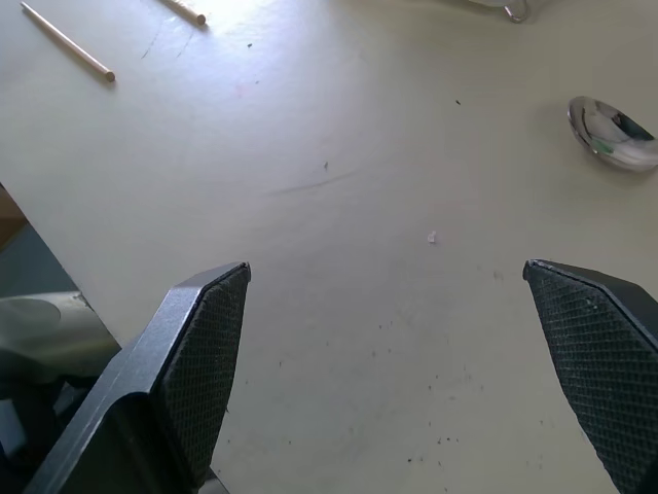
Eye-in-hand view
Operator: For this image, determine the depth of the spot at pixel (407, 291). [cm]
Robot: approx. 17.7 centimeters
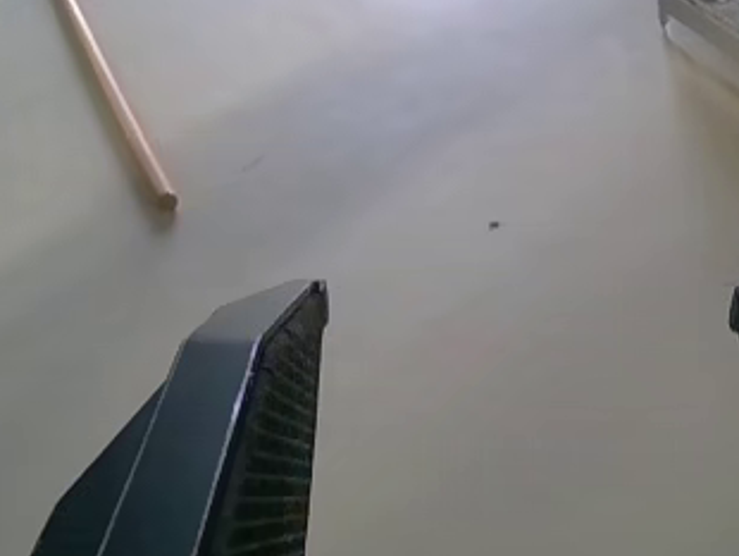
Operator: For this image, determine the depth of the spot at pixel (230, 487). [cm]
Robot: approx. 6.6 centimeters
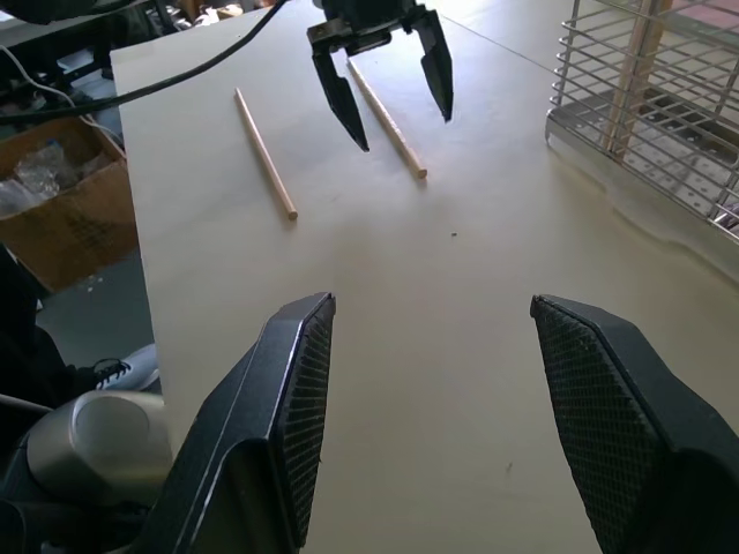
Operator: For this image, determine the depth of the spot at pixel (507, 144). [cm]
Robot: approx. 36.0 centimeters
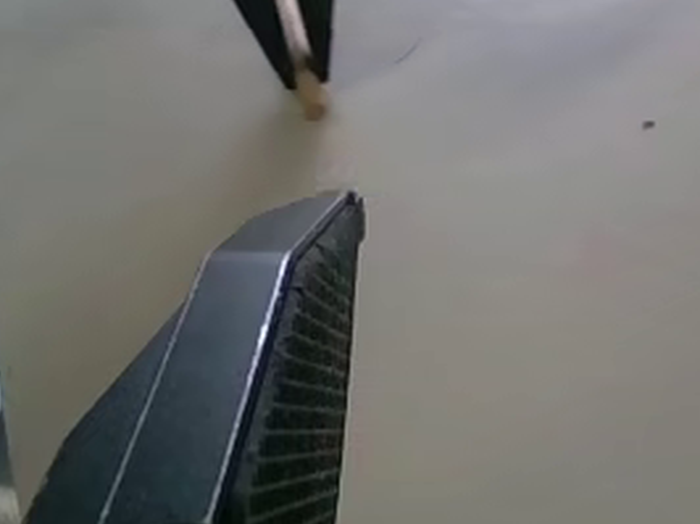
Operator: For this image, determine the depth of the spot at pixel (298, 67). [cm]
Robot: approx. 33.0 centimeters
